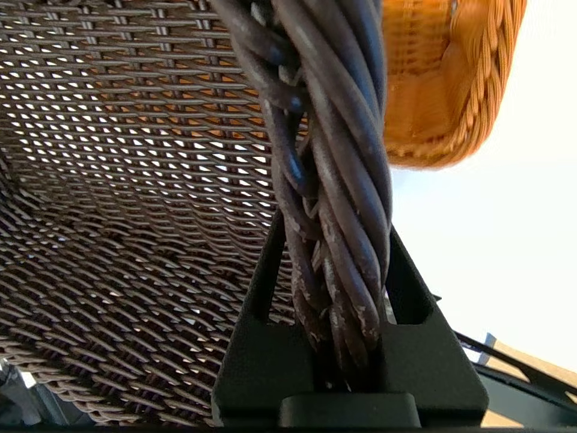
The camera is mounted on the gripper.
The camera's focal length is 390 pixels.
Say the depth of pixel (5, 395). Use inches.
18.2
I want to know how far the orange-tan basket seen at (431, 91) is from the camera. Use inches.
9.4
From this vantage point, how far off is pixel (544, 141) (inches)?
11.3
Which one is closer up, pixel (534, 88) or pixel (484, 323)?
pixel (534, 88)
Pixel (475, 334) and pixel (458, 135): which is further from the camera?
pixel (475, 334)
